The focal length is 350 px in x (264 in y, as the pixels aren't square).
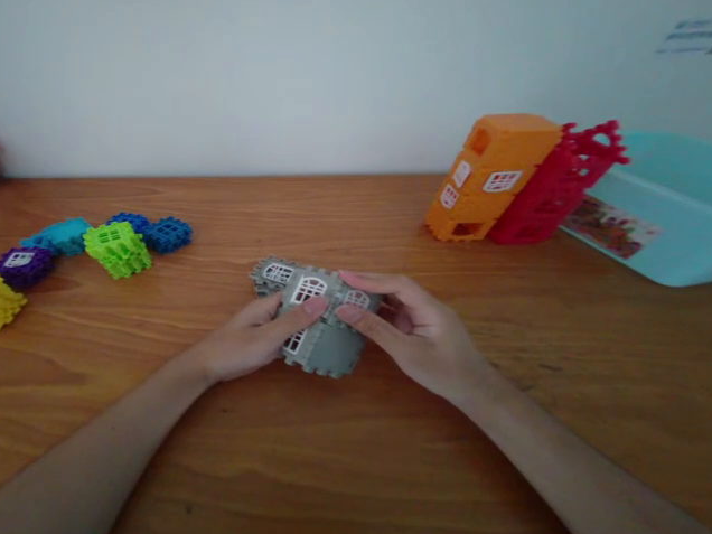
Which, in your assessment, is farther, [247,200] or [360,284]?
[247,200]

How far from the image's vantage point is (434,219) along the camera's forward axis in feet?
1.680

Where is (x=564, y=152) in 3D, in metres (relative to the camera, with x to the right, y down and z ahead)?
(0.186, -0.146, 0.392)

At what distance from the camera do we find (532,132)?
0.374 m

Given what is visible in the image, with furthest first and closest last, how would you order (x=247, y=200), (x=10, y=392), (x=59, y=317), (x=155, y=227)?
(x=247, y=200) > (x=155, y=227) > (x=59, y=317) > (x=10, y=392)

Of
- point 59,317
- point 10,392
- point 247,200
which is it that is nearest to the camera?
point 10,392

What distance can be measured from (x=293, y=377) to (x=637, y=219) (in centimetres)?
42.2

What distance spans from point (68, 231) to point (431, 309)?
429mm

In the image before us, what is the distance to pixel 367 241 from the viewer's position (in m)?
0.493

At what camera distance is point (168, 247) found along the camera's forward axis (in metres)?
0.405

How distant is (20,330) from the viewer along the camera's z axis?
294mm

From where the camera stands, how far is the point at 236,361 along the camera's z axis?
274mm

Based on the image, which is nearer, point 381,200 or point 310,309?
point 310,309

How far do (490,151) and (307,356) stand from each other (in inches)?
12.25

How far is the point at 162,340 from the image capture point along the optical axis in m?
0.321

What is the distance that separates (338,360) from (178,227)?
283 millimetres

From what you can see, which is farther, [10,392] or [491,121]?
[491,121]

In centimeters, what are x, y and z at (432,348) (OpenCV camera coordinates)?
(4.7, 7.3, 29.5)

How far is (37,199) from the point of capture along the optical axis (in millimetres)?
441

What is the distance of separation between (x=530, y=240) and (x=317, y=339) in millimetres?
352

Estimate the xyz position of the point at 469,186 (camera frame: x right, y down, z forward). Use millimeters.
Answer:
(117, -117, 428)

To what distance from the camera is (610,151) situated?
40.7cm

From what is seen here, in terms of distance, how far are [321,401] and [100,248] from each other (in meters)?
0.284
